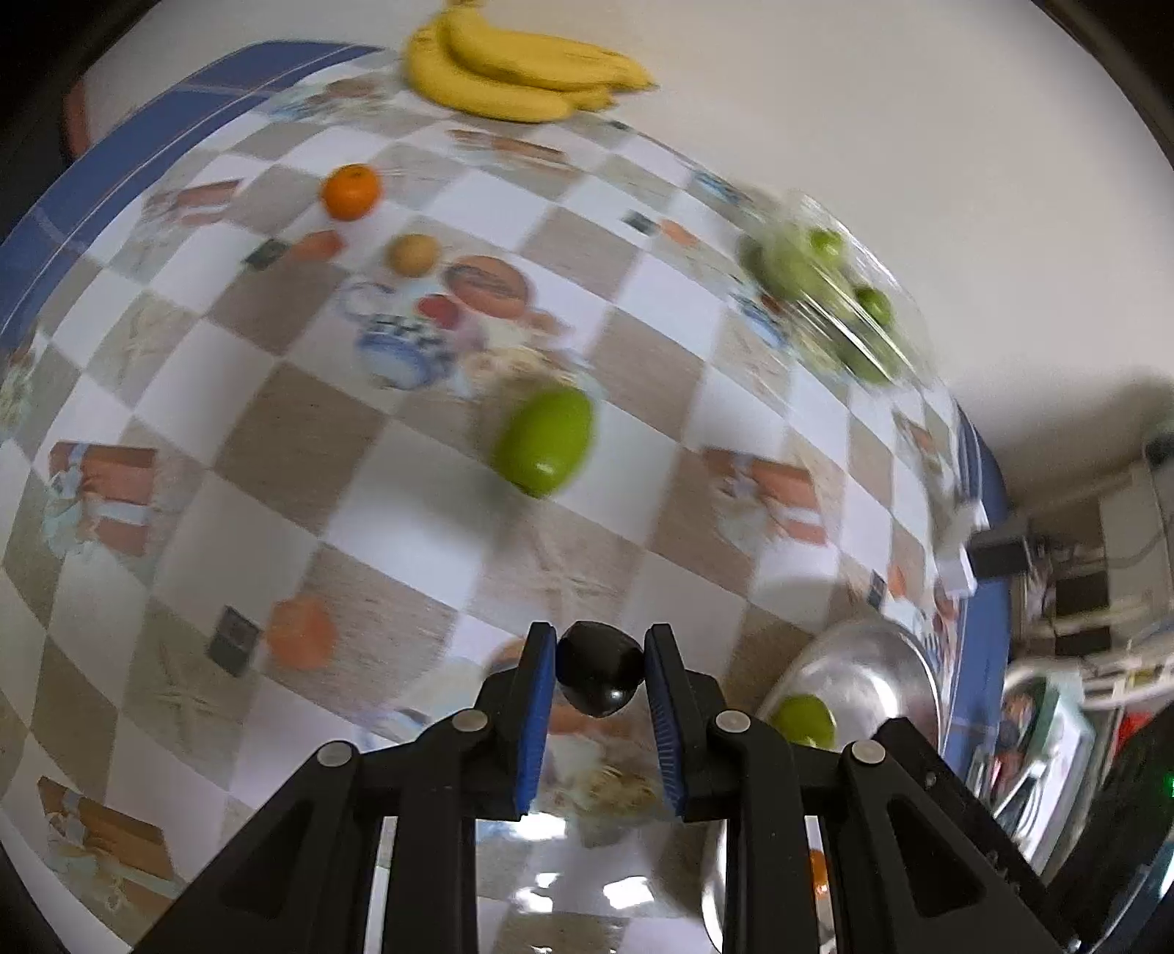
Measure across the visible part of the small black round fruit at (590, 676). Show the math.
Actual size ≈ 2.5 cm
Endpoints: (572, 705), (620, 630)
Size in pixels = sqrt((620 - 572)^2 + (705 - 630)^2) = 89 px
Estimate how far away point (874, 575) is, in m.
0.28
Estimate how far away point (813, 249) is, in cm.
30.0
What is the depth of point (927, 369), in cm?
30.0
